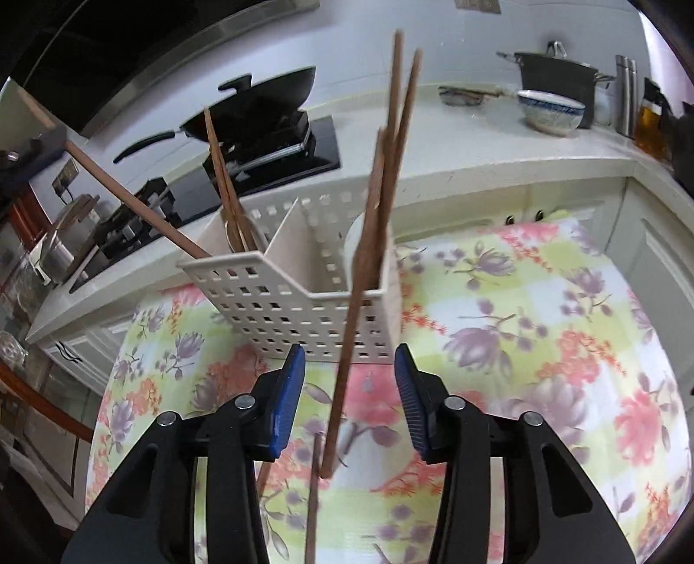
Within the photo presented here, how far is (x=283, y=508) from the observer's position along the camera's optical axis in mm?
163

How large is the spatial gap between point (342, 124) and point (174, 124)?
607 mm

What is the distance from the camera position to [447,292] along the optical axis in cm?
27.6

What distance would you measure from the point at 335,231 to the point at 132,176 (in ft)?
3.471

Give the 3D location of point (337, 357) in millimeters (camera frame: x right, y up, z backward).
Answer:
(-10, -65, -239)

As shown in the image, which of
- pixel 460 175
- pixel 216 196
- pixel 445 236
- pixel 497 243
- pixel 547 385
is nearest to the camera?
pixel 547 385

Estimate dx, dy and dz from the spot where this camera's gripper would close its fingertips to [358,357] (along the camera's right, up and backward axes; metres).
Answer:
(0.008, -0.027, -0.103)

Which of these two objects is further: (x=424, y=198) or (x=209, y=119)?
(x=424, y=198)

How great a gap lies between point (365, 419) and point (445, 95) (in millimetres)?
732

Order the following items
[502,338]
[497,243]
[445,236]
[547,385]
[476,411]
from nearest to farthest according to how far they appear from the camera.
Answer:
[476,411]
[547,385]
[502,338]
[497,243]
[445,236]

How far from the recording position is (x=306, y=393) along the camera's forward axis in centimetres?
23.8

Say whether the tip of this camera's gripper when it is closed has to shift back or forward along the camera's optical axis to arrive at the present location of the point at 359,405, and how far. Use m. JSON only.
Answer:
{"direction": "forward", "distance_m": 0.089}

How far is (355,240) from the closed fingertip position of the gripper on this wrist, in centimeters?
9.0

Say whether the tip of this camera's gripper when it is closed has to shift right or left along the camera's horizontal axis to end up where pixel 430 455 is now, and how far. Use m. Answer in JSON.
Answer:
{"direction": "right", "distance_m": 0.023}

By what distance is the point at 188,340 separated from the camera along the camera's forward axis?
0.326 m

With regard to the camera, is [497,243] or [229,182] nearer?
[229,182]

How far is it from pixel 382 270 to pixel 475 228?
236mm

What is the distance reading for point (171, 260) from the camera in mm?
327

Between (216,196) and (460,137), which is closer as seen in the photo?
(460,137)

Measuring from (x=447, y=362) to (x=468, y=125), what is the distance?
41.0 centimetres

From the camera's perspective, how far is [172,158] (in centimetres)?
72.8

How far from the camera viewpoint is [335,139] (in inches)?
17.19

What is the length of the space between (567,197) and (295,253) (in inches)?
17.49

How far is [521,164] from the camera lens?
262 millimetres

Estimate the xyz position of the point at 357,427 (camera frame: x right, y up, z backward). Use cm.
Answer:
(0.7, -11.9, -20.4)

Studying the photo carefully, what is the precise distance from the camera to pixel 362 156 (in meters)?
0.352

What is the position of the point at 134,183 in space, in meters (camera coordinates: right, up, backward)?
(-0.857, 0.412, -0.754)
